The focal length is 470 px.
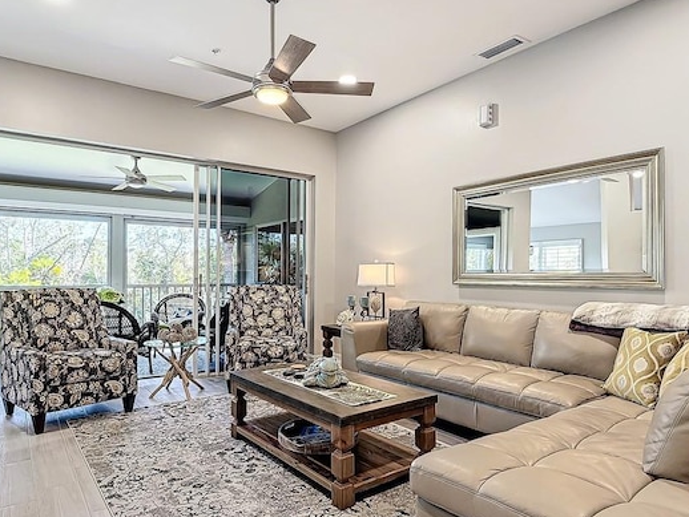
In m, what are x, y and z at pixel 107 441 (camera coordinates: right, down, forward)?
(-1.60, 1.24, 3.09)

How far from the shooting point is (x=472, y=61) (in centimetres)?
416

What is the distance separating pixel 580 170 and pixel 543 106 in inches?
25.1

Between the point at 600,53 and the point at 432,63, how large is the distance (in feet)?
4.21

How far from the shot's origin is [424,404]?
263 centimetres

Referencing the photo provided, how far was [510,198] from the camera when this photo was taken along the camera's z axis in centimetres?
414

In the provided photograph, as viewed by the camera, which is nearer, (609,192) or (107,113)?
(609,192)

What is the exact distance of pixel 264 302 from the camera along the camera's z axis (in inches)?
193

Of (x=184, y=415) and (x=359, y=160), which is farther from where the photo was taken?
(x=359, y=160)

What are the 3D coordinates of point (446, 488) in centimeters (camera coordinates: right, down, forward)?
(35, 80, 165)

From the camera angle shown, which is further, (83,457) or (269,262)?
(269,262)

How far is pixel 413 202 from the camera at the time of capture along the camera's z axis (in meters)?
4.99

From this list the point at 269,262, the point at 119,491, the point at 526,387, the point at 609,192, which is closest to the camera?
the point at 119,491

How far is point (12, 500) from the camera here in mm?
2293

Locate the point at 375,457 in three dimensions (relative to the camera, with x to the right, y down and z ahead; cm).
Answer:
(17, 113, 266)

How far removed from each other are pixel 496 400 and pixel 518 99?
2.51 meters

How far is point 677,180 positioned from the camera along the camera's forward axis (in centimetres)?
311

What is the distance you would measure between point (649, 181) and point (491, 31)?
1563 millimetres

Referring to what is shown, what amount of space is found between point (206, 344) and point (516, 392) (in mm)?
3408

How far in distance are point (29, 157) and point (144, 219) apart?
2.27 m

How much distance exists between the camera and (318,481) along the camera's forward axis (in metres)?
2.40

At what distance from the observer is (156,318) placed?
584 centimetres

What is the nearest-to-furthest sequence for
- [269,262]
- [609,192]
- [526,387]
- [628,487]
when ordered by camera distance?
1. [628,487]
2. [526,387]
3. [609,192]
4. [269,262]
